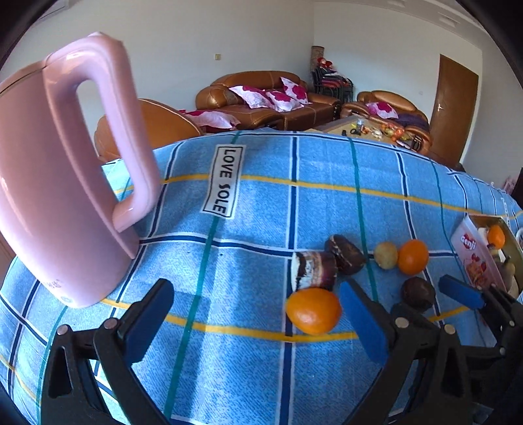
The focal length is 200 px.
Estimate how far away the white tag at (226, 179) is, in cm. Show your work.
True size ≈ 3.5 cm
Opposite edges: (209, 176), (239, 182)
Size in pixels = √((239 - 209)² + (182 - 176)²) = 31 px
Depth = focal length × true size / size in pixels = 200 × 3.5 / 31 = 22.6 cm
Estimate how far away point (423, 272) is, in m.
0.15
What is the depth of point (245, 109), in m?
1.73
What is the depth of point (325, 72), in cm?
270.2
